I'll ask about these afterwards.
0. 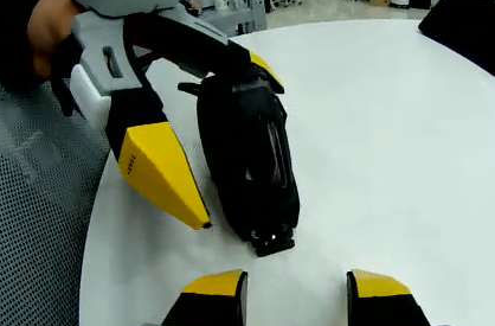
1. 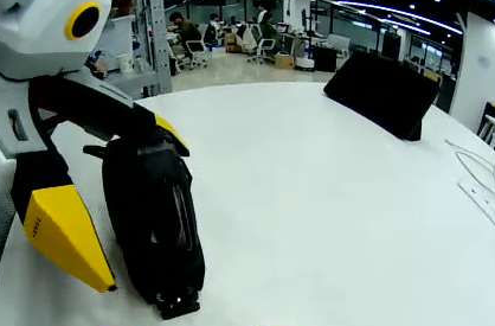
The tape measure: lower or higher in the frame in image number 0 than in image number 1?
Higher
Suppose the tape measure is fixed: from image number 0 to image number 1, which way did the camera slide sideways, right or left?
Right
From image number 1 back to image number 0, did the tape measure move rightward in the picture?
Yes
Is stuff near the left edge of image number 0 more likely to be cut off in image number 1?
Yes
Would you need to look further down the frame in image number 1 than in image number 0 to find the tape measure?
Yes
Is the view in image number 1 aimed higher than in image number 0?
Yes
